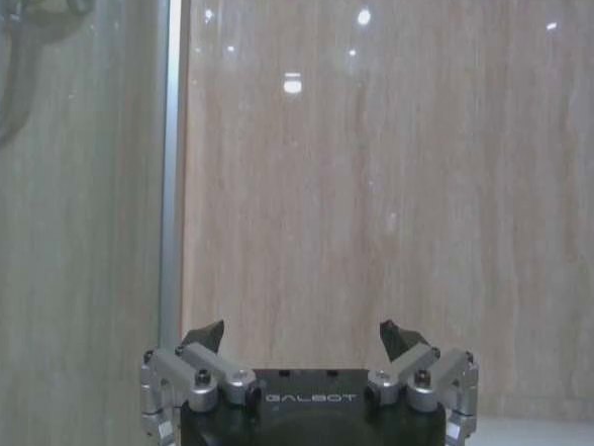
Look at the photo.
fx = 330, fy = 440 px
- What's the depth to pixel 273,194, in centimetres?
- Roughly 62.1 centimetres from the viewpoint.
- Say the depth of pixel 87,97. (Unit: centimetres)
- About 60.1 centimetres.
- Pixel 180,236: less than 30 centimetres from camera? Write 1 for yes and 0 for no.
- 0
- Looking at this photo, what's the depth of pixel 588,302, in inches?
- The camera is 24.5 inches from pixel 588,302.
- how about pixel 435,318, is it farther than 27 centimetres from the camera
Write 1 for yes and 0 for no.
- 1
